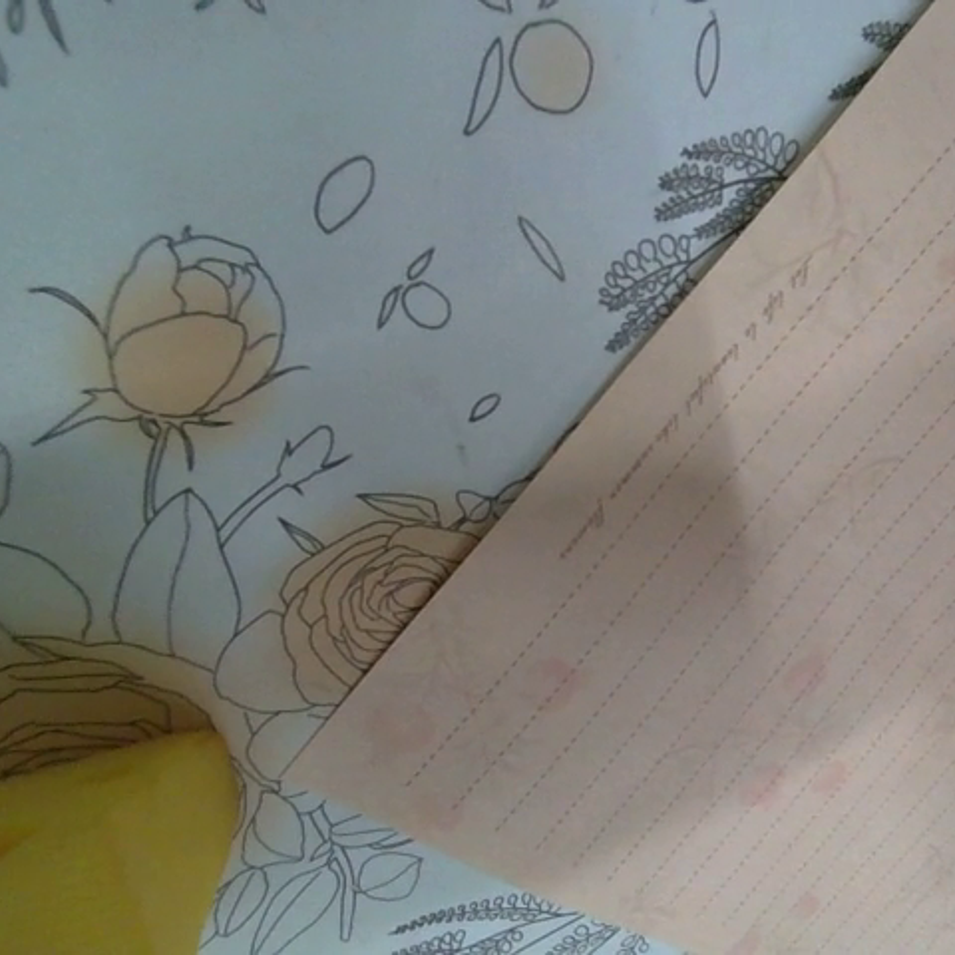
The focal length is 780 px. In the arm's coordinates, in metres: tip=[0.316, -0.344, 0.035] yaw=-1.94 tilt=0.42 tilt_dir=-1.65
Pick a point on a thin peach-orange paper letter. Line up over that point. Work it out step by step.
Thin peach-orange paper letter: pixel (840, 558)
Going straight down, the gripper lands at: (553, 687)
Offset right in the image ≈ 0.047 m
Offset up in the image ≈ 0.011 m
Image right, in the arm's axes = (cos(yaw), sin(yaw)) = (cos(-1.94), sin(-1.94)) = (-0.361, -0.933)
Image up, in the arm's axes = (-sin(yaw), cos(yaw)) = (0.933, -0.361)
Move = offset right × image right + offset up × image up = 0.047 × (-0.361, -0.933) + 0.011 × (0.933, -0.361) = (-0.007, -0.048) m
New position = tip + move = (0.316, -0.344) + (-0.007, -0.048) = (0.309, -0.392) m
Length of the move = √((-0.007)² + (-0.048)²) = 0.049 m
Lined up already (within 0.02 m)? 0.049 ≥ 0.02, so no
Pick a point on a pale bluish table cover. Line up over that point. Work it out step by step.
Pale bluish table cover: pixel (243, 180)
Going straight down, the gripper lands at: (553, 687)
Offset right in the image ≈ -0.030 m
Offset up in the image ≈ 0.067 m
Image right, in the arm's axes = (cos(yaw), sin(yaw)) = (cos(-1.94), sin(-1.94)) = (-0.361, -0.933)
Image up, in the arm's axes = (-sin(yaw), cos(yaw)) = (0.933, -0.361)
Move = offset right × image right + offset up × image up = -0.030 × (-0.361, -0.933) + 0.067 × (0.933, -0.361) = (0.073, 0.004) m
New position = tip + move = (0.316, -0.344) + (0.073, 0.004) = (0.389, -0.340) m
Length of the move = √(0.073² + 0.004²) = 0.073 m
Lined up already (within 0.02 m)? 0.073 ≥ 0.02, so no
